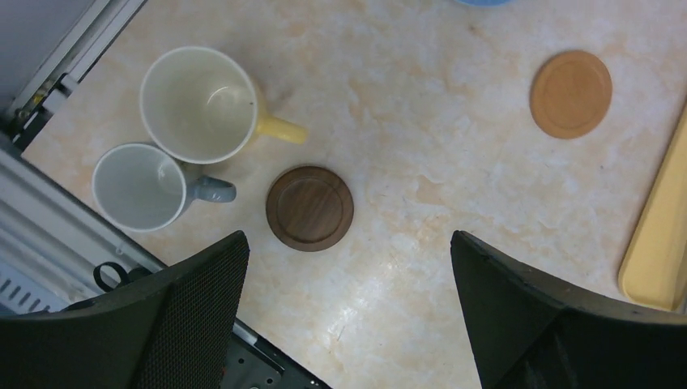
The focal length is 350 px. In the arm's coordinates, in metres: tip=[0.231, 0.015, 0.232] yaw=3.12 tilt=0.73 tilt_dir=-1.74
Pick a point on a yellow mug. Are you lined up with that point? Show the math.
Yellow mug: pixel (201, 100)
Where the gripper would land, going straight down: (321, 182)
Error right in the picture ≈ -0.116 m
Error up in the picture ≈ 0.081 m
Picture right, in the arm's axes = (cos(yaw), sin(yaw)) = (cos(3.12), sin(3.12)) = (-1.000, 0.022)
Picture up, in the arm's axes = (-sin(yaw), cos(yaw)) = (-0.022, -1.000)
Move = error right · picture right + error up · picture up = -0.116 · (-1.000, 0.022) + 0.081 · (-0.022, -1.000) = (0.114, -0.084) m
New position = tip + move = (0.231, 0.015) + (0.114, -0.084) = (0.345, -0.069) m
Distance to move = √(0.114² + (-0.084)²) = 0.142 m
Lined up (within 0.02 m)? 0.142 ≥ 0.02, so no
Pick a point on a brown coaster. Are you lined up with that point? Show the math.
Brown coaster: pixel (309, 198)
Where the gripper would land, going straight down: (321, 182)
Error right in the picture ≈ -0.014 m
Error up in the picture ≈ -0.015 m
Picture right, in the arm's axes = (cos(yaw), sin(yaw)) = (cos(3.12), sin(3.12)) = (-1.000, 0.022)
Picture up, in the arm's axes = (-sin(yaw), cos(yaw)) = (-0.022, -1.000)
Move = error right · picture right + error up · picture up = -0.014 · (-1.000, 0.022) + (-0.015) · (-0.022, -1.000) = (0.014, 0.015) m
New position = tip + move = (0.231, 0.015) + (0.014, 0.015) = (0.245, 0.030) m
Distance to move = √(0.014² + 0.015²) = 0.021 m
Lined up (within 0.02 m)? 0.021 ≥ 0.02, so no
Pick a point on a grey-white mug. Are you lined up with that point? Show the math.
Grey-white mug: pixel (147, 185)
Where the gripper would land, going straight down: (321, 182)
Error right in the picture ≈ -0.158 m
Error up in the picture ≈ 0.002 m
Picture right, in the arm's axes = (cos(yaw), sin(yaw)) = (cos(3.12), sin(3.12)) = (-1.000, 0.022)
Picture up, in the arm's axes = (-sin(yaw), cos(yaw)) = (-0.022, -1.000)
Move = error right · picture right + error up · picture up = -0.158 · (-1.000, 0.022) + 0.002 · (-0.022, -1.000) = (0.158, -0.005) m
New position = tip + move = (0.231, 0.015) + (0.158, -0.005) = (0.389, 0.010) m
Distance to move = √(0.158² + (-0.005)²) = 0.158 m
Lined up (within 0.02 m)? 0.158 ≥ 0.02, so no
